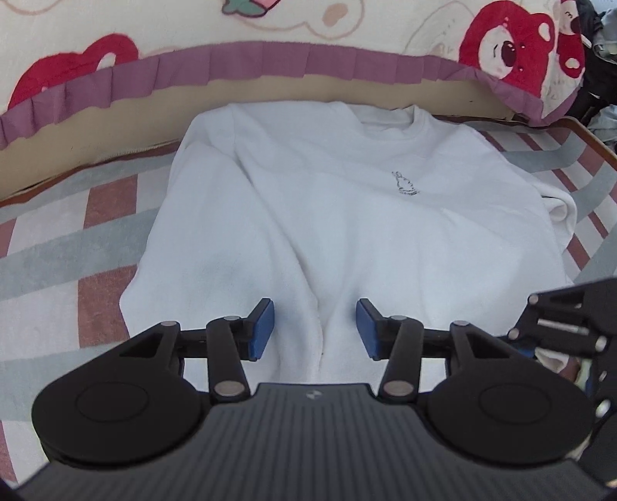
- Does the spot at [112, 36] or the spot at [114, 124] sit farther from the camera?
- the spot at [114, 124]
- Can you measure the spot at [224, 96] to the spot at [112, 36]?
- about 165 mm
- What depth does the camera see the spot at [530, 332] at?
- about 129 mm
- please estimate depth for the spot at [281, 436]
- about 47 mm
